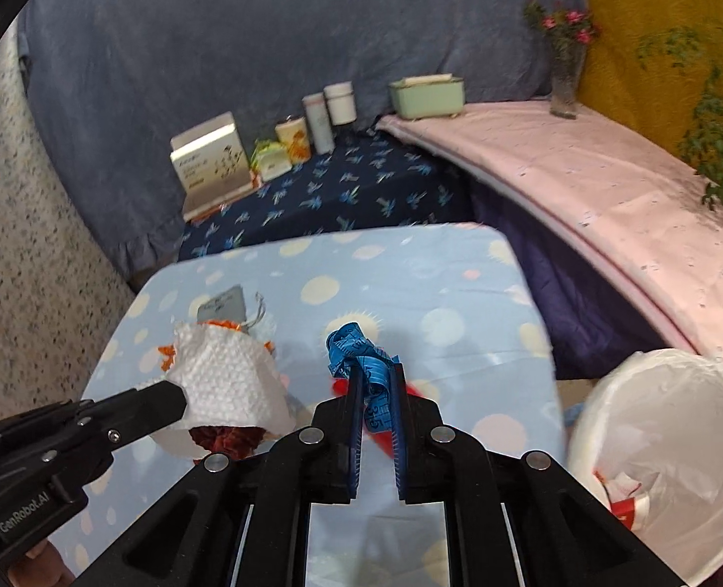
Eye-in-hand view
Query: Depth reading at the point at [569, 420]?
Options: 378mm | 112mm | 206mm | 61mm
Result: 206mm
Query: Distance between the point at [340, 507] and the point at [328, 84] please
Options: 636mm | 427mm | 286mm | 948mm
Result: 948mm
Query: Let me know the depth of the point at [340, 507].
Options: 195mm | 887mm | 92mm | 416mm
Result: 195mm
Query: Which of these two is further from the camera: the point at [421, 88], the point at [387, 128]?
Options: the point at [387, 128] | the point at [421, 88]
Result: the point at [387, 128]
